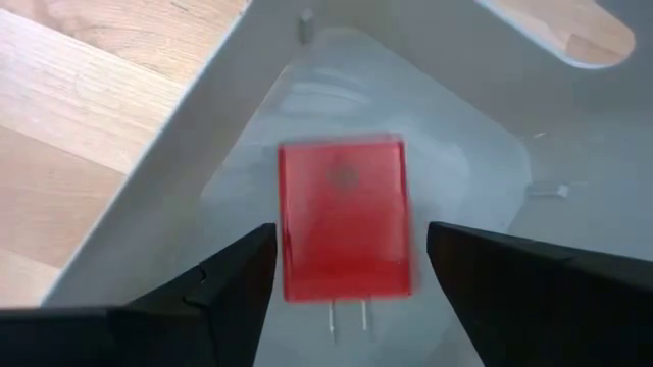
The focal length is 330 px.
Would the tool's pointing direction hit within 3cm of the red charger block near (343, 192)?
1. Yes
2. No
1

